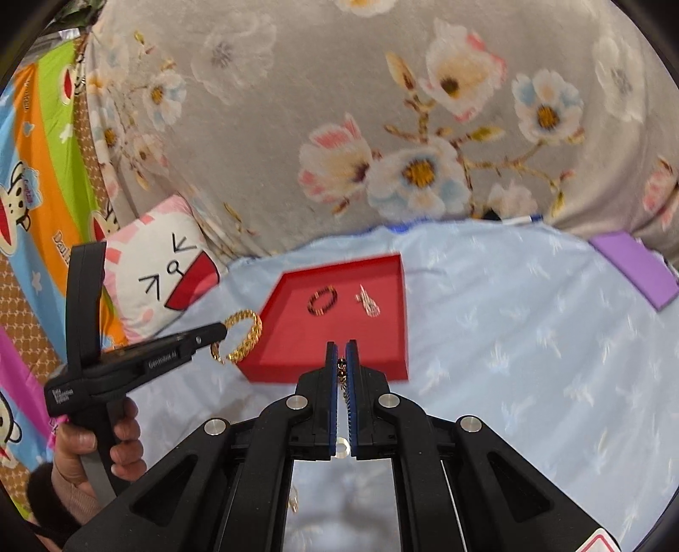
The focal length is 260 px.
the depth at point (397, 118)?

about 0.411 m

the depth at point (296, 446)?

about 0.065 m

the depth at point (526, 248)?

about 0.400 m

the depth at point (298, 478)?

about 0.232 m

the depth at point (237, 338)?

about 0.476 m

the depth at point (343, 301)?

about 0.482 m

